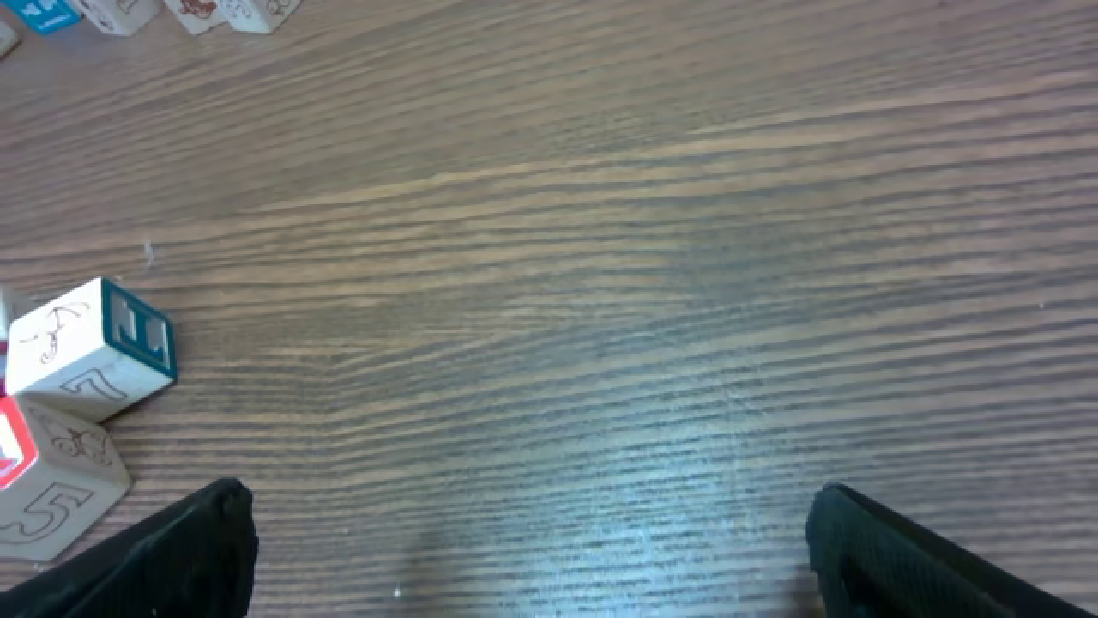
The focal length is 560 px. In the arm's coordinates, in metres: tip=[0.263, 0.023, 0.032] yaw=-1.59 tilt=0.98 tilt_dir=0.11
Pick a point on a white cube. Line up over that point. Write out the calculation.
White cube: at (93, 342)
Going straight down, the gripper lands at: (580, 547)
Gap right in the picture ≈ -0.138 m
Gap up in the picture ≈ 0.054 m
Picture right, in the arm's axes = (cos(yaw), sin(yaw)) = (cos(-1.59), sin(-1.59)) = (-0.019, -1.000)
Picture up, in the arm's axes = (-sin(yaw), cos(yaw)) = (1.000, -0.019)
Move = gap right * picture right + gap up * picture up = -0.138 * (-0.019, -1.000) + 0.054 * (1.000, -0.019) = (0.057, 0.137) m
New position = tip + move = (0.263, 0.023) + (0.057, 0.137) = (0.320, 0.160) m
Distance to move = sqrt(0.057^2 + 0.137^2) = 0.148 m
Lined up already (within 0.02 m)? 0.148 >= 0.02, so no
